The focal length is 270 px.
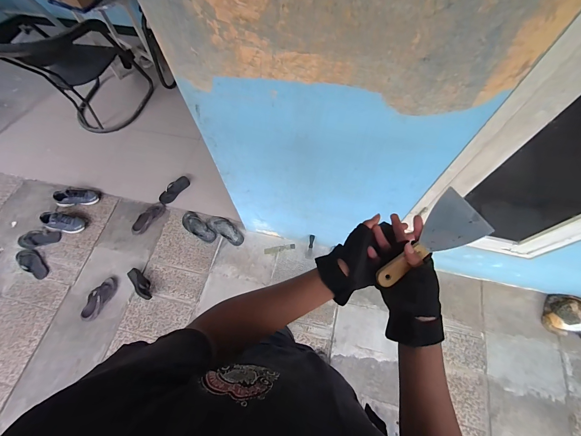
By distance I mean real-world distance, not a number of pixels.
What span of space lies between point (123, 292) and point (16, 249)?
858 mm

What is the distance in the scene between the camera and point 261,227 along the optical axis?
1665 mm

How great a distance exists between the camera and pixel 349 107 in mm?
741

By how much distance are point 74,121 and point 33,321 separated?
1.557 metres

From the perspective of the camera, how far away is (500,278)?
5.165 ft

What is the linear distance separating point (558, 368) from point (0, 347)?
3168mm

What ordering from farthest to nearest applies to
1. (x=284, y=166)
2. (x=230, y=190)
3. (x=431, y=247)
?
(x=230, y=190)
(x=284, y=166)
(x=431, y=247)

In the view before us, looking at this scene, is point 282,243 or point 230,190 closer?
point 230,190

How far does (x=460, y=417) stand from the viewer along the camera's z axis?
4.554ft

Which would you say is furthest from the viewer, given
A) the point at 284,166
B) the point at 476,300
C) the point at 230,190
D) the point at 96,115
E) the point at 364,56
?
the point at 96,115

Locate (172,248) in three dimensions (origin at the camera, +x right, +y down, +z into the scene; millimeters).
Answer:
(-787, 205, 1811)

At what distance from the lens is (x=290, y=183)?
1188 mm

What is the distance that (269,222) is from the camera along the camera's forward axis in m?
1.605

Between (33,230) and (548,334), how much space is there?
3263 mm

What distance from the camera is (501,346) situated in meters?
1.491

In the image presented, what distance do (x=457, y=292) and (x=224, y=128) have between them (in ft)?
5.260

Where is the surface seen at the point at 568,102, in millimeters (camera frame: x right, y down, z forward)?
(594, -247, 578)

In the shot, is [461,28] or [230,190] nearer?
[461,28]

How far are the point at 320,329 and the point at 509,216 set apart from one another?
1.473m

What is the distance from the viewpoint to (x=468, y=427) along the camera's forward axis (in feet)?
4.486

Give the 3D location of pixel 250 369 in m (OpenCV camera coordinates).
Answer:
(-0.046, 0.173, 0.309)

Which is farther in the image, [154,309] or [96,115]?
[96,115]

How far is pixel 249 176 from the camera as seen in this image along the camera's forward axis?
3.912 feet
